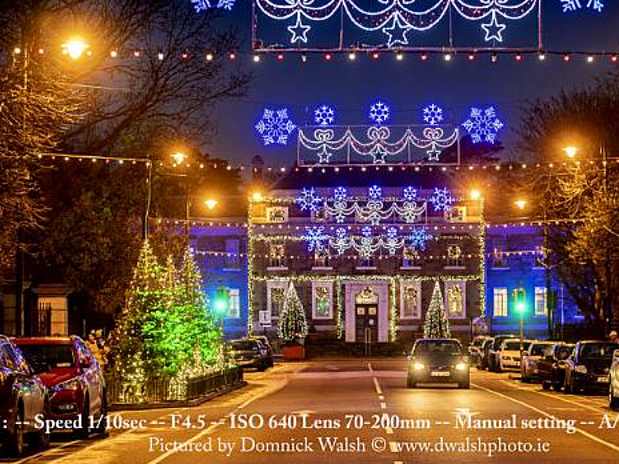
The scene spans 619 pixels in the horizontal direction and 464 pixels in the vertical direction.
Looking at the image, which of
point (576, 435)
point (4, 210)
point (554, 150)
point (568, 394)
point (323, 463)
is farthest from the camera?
point (554, 150)

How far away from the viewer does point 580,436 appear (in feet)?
89.7

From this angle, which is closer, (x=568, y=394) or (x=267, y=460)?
(x=267, y=460)

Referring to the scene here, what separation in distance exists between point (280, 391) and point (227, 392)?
6.74ft

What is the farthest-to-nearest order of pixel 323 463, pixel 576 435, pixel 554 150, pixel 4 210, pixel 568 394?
pixel 554 150, pixel 568 394, pixel 4 210, pixel 576 435, pixel 323 463

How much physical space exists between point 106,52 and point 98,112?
4187 millimetres

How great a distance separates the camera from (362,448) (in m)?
24.1

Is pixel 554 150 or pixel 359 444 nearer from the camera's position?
pixel 359 444

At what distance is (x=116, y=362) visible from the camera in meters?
40.2

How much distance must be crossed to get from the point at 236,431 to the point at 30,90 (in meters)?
12.3

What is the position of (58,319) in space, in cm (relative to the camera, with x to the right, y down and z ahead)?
(-814, 283, 4802)

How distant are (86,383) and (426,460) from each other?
8767 mm

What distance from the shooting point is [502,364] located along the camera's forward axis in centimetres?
6991

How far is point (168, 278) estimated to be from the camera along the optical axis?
4308 cm

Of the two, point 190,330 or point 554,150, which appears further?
point 554,150

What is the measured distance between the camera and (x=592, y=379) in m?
46.9

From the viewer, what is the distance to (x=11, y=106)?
36.3m

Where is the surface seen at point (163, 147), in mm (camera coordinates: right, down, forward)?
(-5202, -3017, 52790)

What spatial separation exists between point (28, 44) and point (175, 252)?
24323mm

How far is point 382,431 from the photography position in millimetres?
28070

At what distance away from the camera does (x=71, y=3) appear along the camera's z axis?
152ft

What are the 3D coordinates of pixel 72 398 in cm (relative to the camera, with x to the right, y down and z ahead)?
(-439, 308, 2748)

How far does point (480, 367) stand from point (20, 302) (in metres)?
43.8
